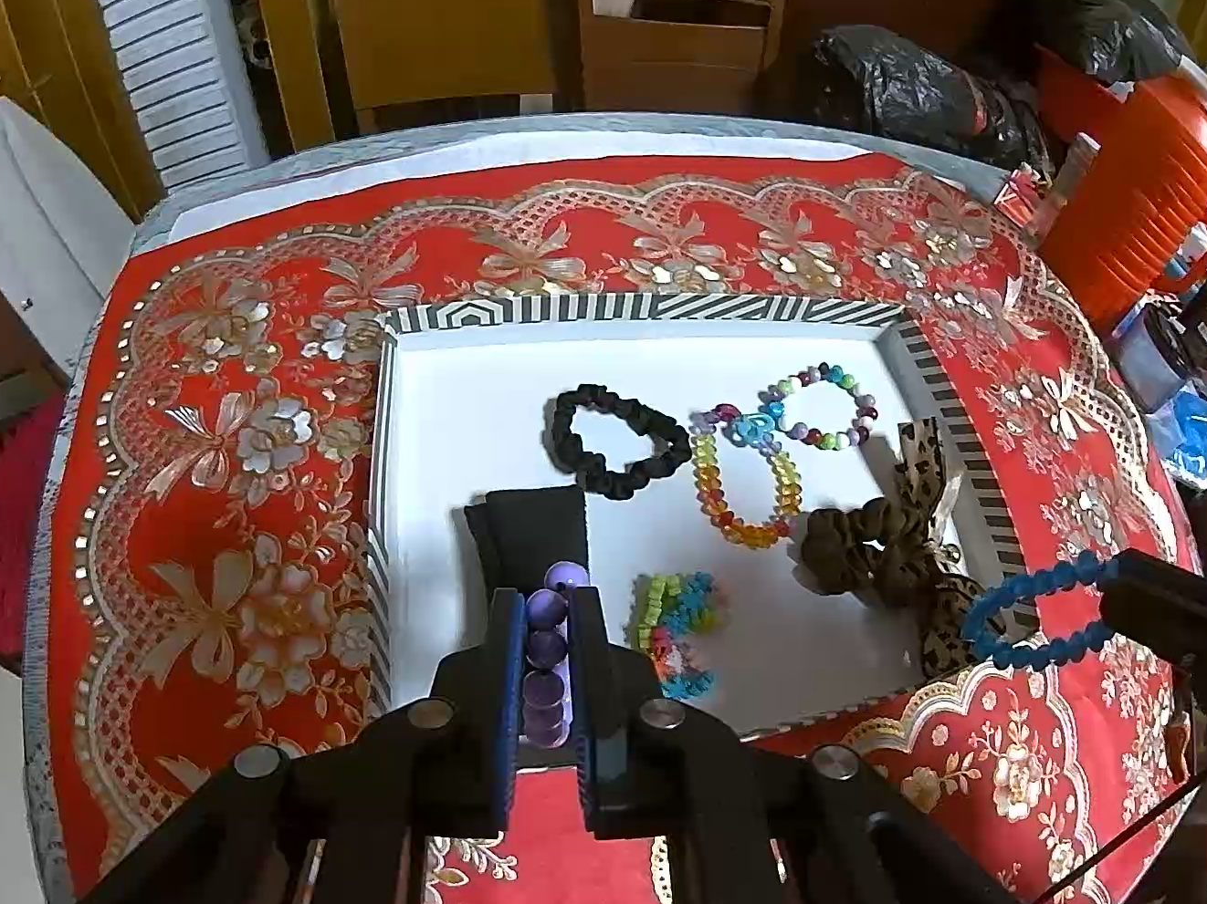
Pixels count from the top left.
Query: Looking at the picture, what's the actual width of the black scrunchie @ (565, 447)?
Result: 66 mm
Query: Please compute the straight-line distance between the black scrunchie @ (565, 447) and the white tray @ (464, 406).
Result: 62 mm
